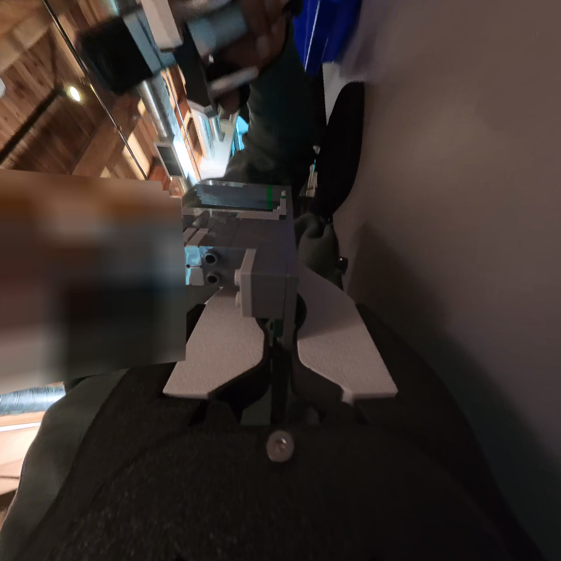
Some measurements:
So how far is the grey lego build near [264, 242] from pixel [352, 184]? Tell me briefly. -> From the grey lego build near [264, 242] to pixel [352, 184] it is 21.8 cm.
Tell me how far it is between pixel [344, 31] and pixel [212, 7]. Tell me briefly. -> The straight-line distance between pixel [344, 31] and pixel [212, 7] is 29.4 cm.
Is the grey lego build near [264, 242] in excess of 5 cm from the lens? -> Yes
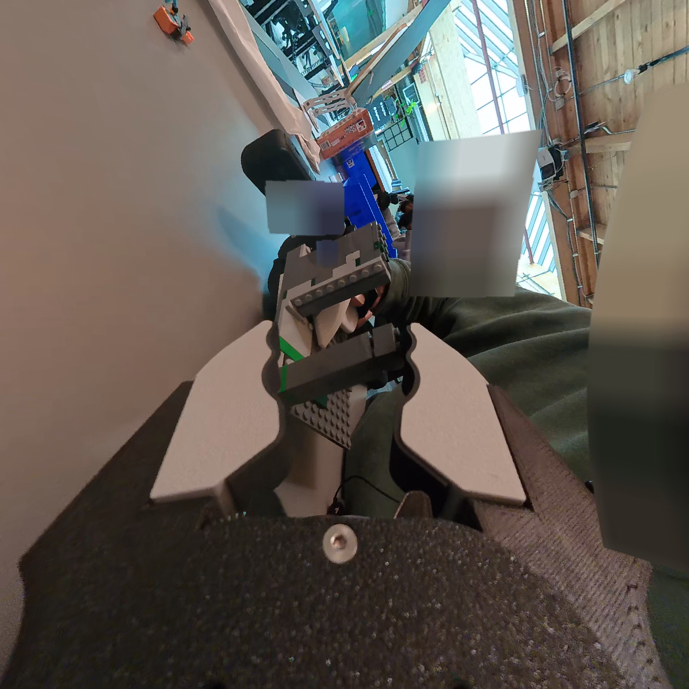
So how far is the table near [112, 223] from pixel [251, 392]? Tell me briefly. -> From the table near [112, 223] to pixel [251, 392] it is 14.9 cm.
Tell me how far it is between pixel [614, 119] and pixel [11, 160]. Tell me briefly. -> The straight-line distance between pixel [614, 119] and pixel [11, 160] is 541.0 cm.
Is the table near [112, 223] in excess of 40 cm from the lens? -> No
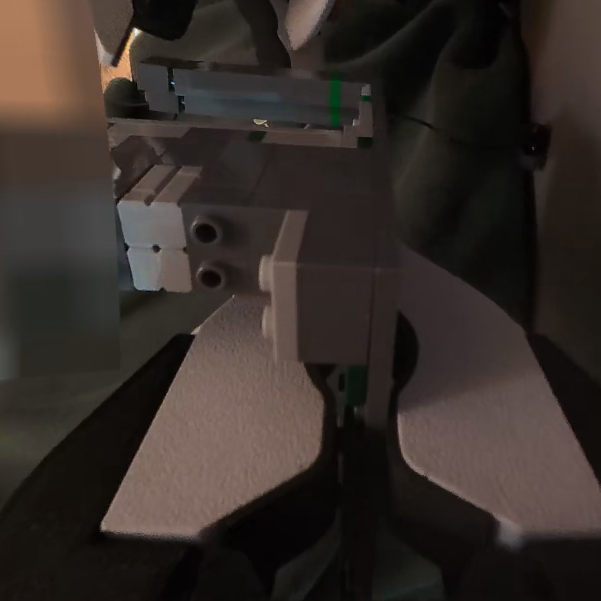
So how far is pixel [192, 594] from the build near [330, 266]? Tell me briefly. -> From pixel [192, 594] to the build near [330, 266] it is 4.3 cm.
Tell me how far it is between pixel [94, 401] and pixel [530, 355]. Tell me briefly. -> The straight-line distance between pixel [94, 401] and pixel [530, 355] is 27.3 cm.
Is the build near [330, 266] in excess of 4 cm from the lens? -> Yes
